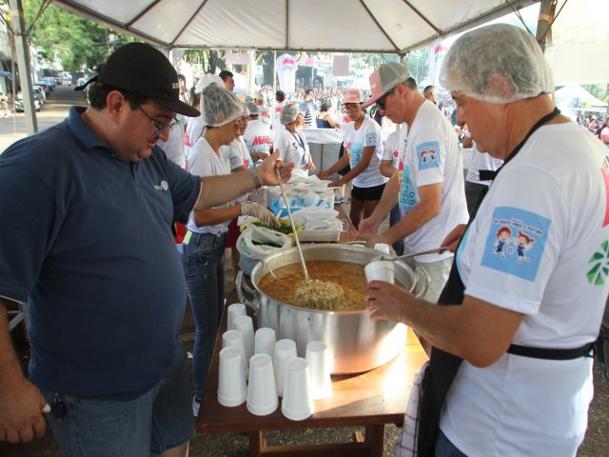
What is the length of the black baseball cap at its widest or tallest, whichever is longer?
Answer: The maximum extent of the black baseball cap is roughly 23.3 centimeters.
What's the depth of the white plastic cup seen at x=262, y=386 in this frame?
Answer: Looking through the camera, the white plastic cup seen at x=262, y=386 is about 107.4 centimeters away.
